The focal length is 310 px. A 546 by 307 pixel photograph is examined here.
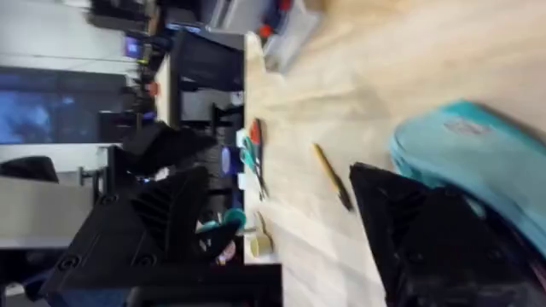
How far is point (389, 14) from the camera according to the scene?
402 mm

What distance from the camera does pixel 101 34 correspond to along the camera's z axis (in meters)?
5.30

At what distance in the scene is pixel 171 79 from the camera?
2.04m

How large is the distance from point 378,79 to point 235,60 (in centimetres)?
160.2

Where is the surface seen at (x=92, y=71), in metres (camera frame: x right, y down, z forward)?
(-3.099, -1.312, 5.257)

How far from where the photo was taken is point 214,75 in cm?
198.0

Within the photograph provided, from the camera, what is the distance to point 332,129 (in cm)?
51.7

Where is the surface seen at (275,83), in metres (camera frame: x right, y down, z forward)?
(-0.003, -0.149, 0.717)

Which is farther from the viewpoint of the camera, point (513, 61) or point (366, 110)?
point (366, 110)

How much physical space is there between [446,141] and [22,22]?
635.1 cm

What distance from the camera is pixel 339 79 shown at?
1.631 feet

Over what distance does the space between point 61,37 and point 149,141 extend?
601.4 centimetres

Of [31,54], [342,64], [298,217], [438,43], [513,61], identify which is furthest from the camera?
[31,54]

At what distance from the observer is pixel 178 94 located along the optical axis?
2085 mm

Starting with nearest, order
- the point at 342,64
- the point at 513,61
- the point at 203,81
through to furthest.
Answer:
the point at 513,61 < the point at 342,64 < the point at 203,81

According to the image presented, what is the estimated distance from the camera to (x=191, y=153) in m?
0.35

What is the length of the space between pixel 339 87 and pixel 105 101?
5776mm

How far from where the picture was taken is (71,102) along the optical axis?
5.13 meters

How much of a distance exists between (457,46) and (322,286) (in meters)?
0.43

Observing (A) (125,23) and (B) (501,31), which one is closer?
(B) (501,31)

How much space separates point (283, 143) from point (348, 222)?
0.819ft

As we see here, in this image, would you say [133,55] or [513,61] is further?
[133,55]

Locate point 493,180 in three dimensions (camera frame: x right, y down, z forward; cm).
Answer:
(14.2, 2.1, 20.3)
